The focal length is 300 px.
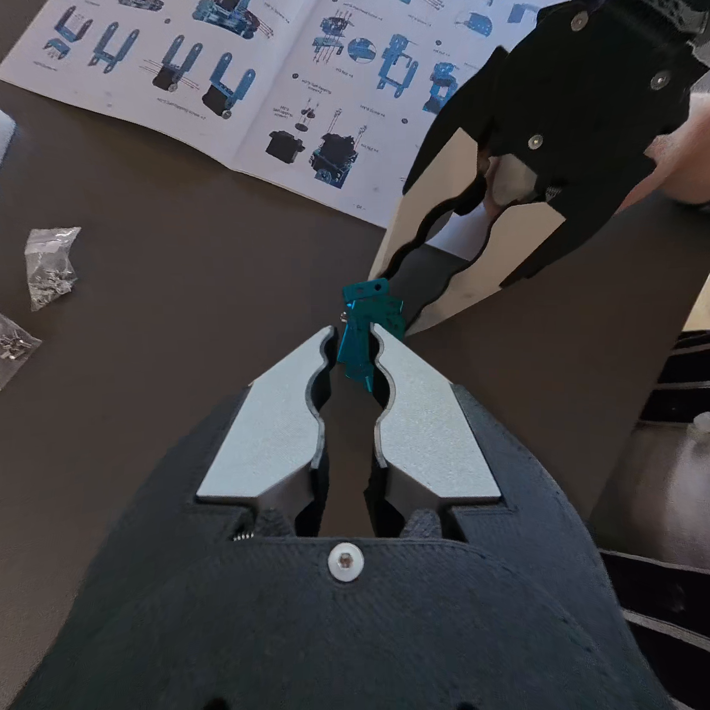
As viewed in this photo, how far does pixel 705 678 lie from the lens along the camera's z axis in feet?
0.508

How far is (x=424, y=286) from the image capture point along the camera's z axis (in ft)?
0.730

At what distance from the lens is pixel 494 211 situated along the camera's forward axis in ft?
0.615

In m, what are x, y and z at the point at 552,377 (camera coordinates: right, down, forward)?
(0.142, 0.016, 0.215)

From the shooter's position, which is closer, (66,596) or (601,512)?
(66,596)

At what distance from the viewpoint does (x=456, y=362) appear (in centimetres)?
21.4

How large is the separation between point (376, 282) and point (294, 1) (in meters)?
0.269

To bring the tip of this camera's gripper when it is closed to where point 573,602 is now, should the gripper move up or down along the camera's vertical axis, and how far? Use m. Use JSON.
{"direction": "down", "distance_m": 0.055}

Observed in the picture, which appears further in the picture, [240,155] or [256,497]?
[240,155]

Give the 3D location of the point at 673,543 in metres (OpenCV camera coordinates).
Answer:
(0.204, 0.120, 0.191)

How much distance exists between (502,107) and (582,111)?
0.032 m

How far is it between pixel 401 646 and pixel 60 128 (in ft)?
1.224

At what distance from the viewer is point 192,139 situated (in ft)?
0.734

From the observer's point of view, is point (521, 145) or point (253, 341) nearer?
point (521, 145)

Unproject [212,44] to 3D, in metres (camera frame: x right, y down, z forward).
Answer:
(-0.112, -0.243, 0.233)

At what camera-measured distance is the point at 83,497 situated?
0.631 feet

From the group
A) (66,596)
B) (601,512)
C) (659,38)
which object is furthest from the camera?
(601,512)

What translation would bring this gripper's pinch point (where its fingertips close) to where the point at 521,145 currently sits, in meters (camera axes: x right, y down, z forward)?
(0.078, -0.084, -0.013)

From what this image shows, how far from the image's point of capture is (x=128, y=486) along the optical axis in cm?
19.4

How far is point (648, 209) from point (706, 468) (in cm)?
19.5

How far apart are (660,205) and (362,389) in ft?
0.919

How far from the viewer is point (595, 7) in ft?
0.388

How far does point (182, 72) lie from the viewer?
0.754 ft

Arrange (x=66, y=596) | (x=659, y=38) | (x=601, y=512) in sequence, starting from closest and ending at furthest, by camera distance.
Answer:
(x=659, y=38), (x=66, y=596), (x=601, y=512)

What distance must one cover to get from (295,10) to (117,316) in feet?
0.948

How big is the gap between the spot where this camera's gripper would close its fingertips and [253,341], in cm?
9.3

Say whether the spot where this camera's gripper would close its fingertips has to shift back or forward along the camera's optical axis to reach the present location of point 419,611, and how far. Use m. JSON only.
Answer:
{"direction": "back", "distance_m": 0.108}
